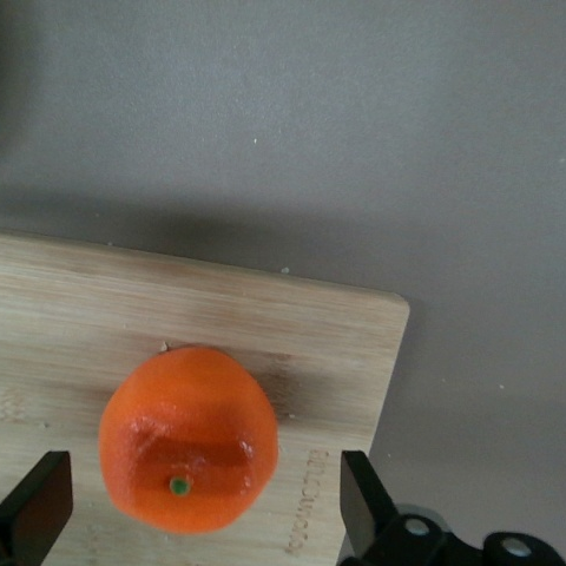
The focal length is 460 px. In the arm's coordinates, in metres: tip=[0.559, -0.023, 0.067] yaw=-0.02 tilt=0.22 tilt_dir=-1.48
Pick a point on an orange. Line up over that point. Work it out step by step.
Orange: at (189, 425)
Going straight down, the gripper lands at: (207, 458)
Offset right in the picture ≈ -0.006 m
Offset up in the picture ≈ 0.012 m
Picture right, in the arm's axes = (cos(yaw), sin(yaw)) = (cos(-0.02), sin(-0.02)) = (1.000, -0.020)
Picture up, in the arm's axes = (-sin(yaw), cos(yaw)) = (0.020, 1.000)
Move = offset right × picture right + offset up × picture up = -0.006 × (1.000, -0.020) + 0.012 × (0.020, 1.000) = (-0.006, 0.012) m
Goal = tip + move = (0.559, -0.023) + (-0.006, 0.012) = (0.553, -0.011) m
Length of the move = √((-0.006)² + 0.012²) = 0.013 m
Lined up before moving (within 0.02 m)? 0.013 < 0.02, so yes
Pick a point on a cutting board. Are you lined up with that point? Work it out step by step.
Cutting board: at (21, 330)
Going straight down, the gripper lands at: (207, 458)
Offset right in the picture ≈ -0.086 m
Offset up in the picture ≈ 0.029 m
Picture right, in the arm's axes = (cos(yaw), sin(yaw)) = (cos(-0.02), sin(-0.02)) = (1.000, -0.020)
Picture up, in the arm's axes = (-sin(yaw), cos(yaw)) = (0.020, 1.000)
Move = offset right × picture right + offset up × picture up = -0.086 × (1.000, -0.020) + 0.029 × (0.020, 1.000) = (-0.085, 0.031) m
Goal = tip + move = (0.559, -0.023) + (-0.085, 0.031) = (0.474, 0.008) m
Length of the move = √((-0.085)² + 0.031²) = 0.090 m
Lined up (within 0.02 m)? 0.090 ≥ 0.02, so no
